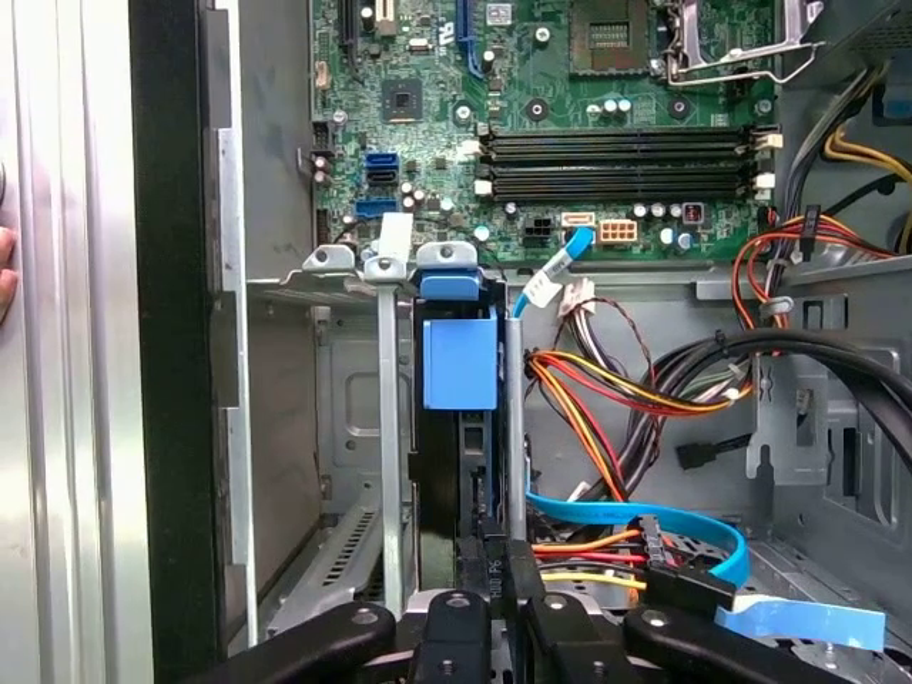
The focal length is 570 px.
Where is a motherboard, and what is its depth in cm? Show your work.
Location: (520, 121)
Opposite edges: (314, 132), (773, 132)
Apparent size = 773 − 314 = 459 px
Actual size ≈ 23.7 cm
Depth = focal length × actual size / apparent size = 570 × 23.7 / 459 = 29.4 cm
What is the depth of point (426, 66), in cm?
30.1
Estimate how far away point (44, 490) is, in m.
0.334
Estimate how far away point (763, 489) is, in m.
0.318
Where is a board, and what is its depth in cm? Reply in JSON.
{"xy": [372, 74], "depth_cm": 30.1}
